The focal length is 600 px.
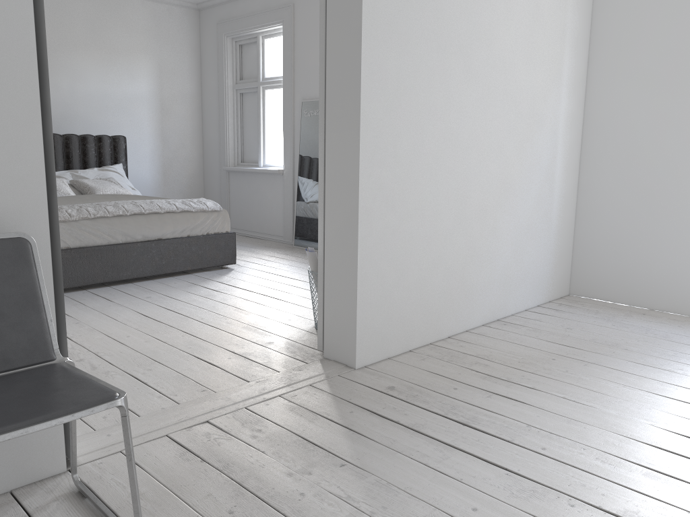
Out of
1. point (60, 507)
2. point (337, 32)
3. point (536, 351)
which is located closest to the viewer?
point (60, 507)

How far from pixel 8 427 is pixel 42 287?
530mm

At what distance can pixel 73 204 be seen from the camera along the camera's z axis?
16.2 feet

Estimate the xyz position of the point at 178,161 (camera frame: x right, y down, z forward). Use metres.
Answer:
(-2.10, -1.20, 7.52)

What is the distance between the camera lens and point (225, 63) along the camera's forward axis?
7.16 meters

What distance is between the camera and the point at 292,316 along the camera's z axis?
148 inches

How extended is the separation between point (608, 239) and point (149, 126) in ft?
17.6

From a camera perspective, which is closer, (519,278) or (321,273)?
(321,273)

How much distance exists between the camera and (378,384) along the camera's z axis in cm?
267

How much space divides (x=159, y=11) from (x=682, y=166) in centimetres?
593

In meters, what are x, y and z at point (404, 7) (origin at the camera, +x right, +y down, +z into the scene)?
(0.28, -1.15, 2.77)

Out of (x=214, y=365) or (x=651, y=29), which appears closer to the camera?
(x=214, y=365)

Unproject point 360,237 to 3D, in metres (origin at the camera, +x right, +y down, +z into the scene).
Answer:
(0.07, -0.09, 2.76)

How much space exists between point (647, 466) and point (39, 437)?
1.97 metres

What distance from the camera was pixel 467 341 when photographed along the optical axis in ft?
10.8

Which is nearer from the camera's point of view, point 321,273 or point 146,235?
point 321,273

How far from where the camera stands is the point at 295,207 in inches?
252

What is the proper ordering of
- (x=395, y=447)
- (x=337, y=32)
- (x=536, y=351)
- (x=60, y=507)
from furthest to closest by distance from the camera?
(x=536, y=351) > (x=337, y=32) > (x=395, y=447) > (x=60, y=507)

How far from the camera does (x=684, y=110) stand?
12.4 ft

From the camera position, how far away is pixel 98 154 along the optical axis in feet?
20.7

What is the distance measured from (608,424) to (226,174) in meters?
5.91

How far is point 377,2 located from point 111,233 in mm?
2763

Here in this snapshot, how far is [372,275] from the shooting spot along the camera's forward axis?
9.38ft
